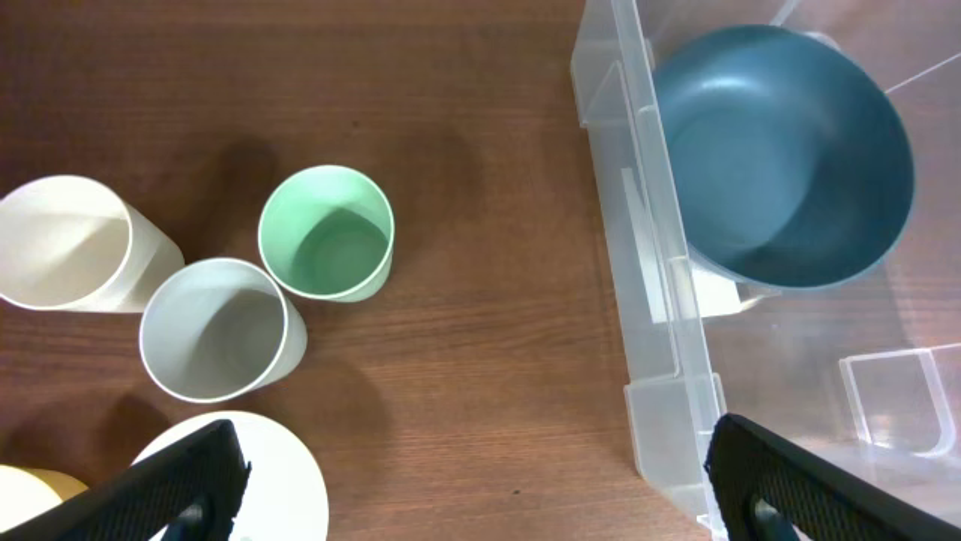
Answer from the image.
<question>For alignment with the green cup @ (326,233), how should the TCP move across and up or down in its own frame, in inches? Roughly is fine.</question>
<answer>4 in to the left / 2 in down</answer>
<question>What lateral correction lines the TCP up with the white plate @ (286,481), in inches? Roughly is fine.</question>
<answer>5 in to the left</answer>
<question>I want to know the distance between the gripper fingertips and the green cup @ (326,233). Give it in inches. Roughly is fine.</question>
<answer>11 in</answer>
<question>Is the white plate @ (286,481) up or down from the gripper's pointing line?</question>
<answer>down</answer>
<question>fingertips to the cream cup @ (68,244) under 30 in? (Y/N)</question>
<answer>Y</answer>
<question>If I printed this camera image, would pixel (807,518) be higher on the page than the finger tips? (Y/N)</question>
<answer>N</answer>
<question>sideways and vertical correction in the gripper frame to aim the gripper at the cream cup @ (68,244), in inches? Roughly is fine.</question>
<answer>10 in to the left / 2 in down</answer>
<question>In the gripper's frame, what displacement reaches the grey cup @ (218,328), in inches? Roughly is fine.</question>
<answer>7 in to the left / 4 in down / 8 in forward</answer>
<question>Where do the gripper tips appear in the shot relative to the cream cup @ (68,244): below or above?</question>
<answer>below</answer>
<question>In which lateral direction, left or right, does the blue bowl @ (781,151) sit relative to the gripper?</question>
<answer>right</answer>
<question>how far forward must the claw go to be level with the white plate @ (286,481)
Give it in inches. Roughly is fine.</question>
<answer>6 in</answer>
